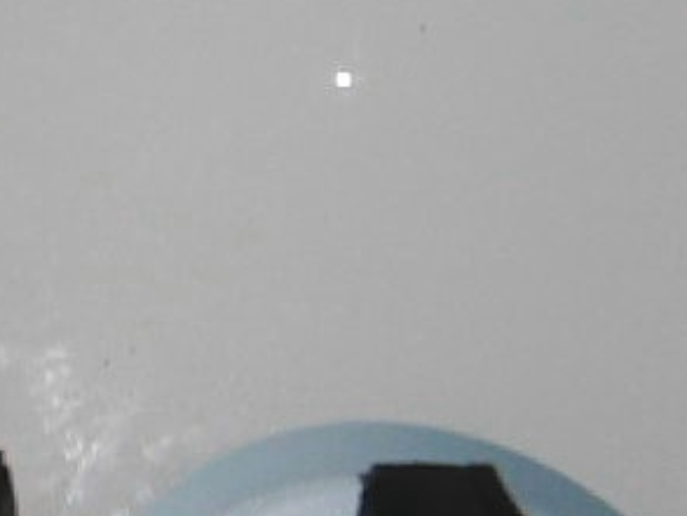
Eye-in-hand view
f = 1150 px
Operator: How far from the camera would you say the surface at <418, 92> is?
Robot: 0.534 m
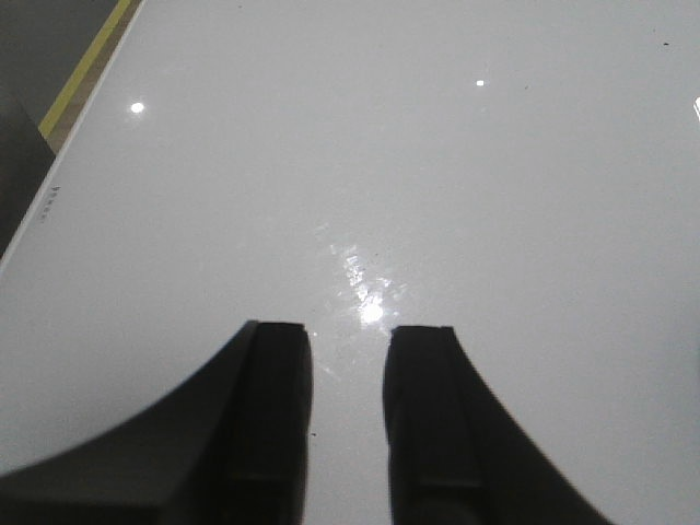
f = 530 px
Operator: How far from the camera would you say the surface at <325, 104> is?
Robot: 0.567 m
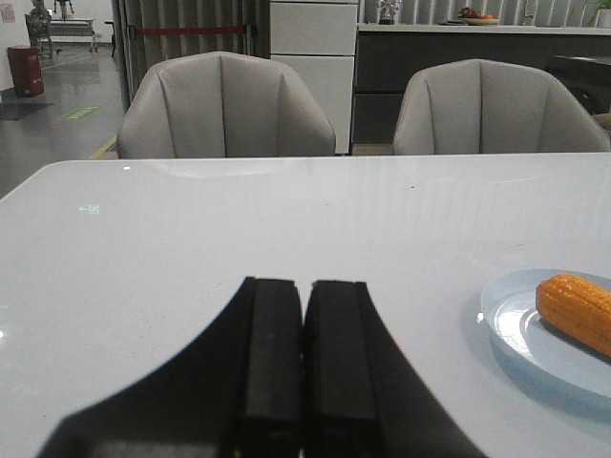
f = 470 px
Operator: How far from the camera would you say the surface at <537, 300> is?
Robot: 0.425 m
